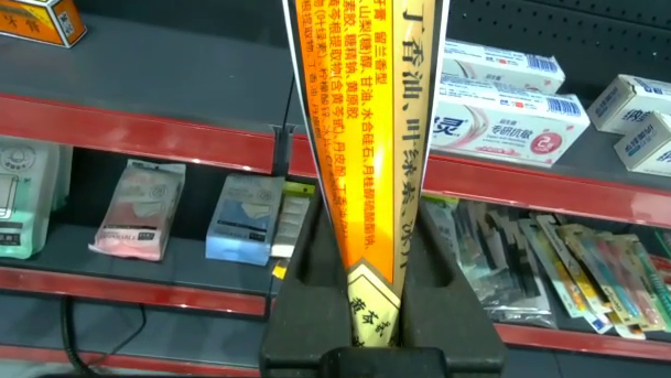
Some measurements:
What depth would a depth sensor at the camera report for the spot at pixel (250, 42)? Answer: Looking through the camera, the spot at pixel (250, 42) is about 43.5 cm away.
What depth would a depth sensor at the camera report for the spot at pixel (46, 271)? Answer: Looking through the camera, the spot at pixel (46, 271) is about 63.7 cm away.
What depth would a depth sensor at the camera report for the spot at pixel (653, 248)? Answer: Looking through the camera, the spot at pixel (653, 248) is about 89.5 cm away.
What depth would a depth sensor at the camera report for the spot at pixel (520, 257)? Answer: Looking through the camera, the spot at pixel (520, 257) is about 77.2 cm away.
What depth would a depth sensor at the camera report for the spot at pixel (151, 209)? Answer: Looking through the camera, the spot at pixel (151, 209) is about 69.9 cm away.
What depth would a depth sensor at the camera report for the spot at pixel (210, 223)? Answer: Looking through the camera, the spot at pixel (210, 223) is about 69.6 cm away.
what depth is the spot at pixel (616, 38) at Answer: In this image, the depth of the spot at pixel (616, 38) is roughly 57.9 cm.
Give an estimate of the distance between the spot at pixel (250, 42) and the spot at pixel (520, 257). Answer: The 3D distance between the spot at pixel (250, 42) and the spot at pixel (520, 257) comes to 67.8 cm.
